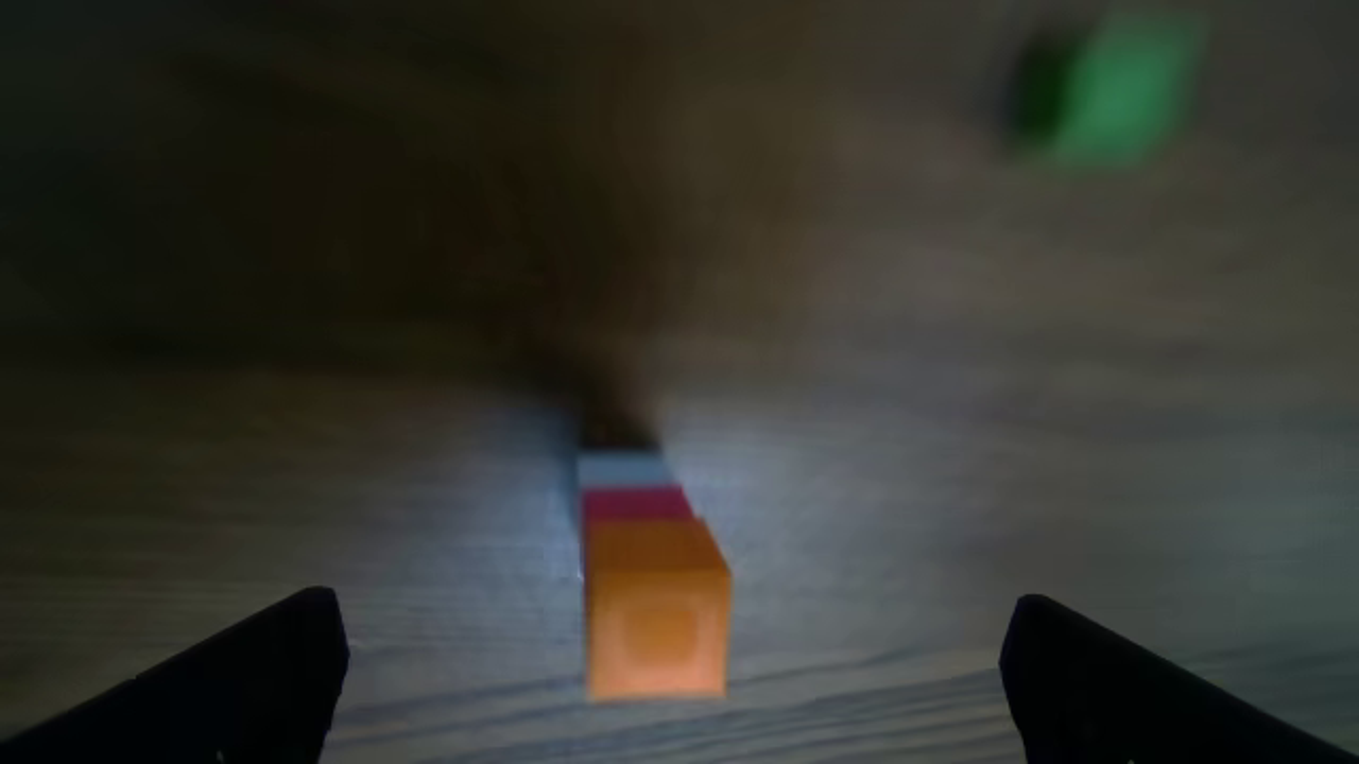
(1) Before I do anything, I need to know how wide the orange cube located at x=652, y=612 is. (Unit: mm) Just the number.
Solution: 27
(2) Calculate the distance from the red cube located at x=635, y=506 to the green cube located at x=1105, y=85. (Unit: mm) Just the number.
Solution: 164
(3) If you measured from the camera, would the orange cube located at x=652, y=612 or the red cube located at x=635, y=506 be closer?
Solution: orange cube
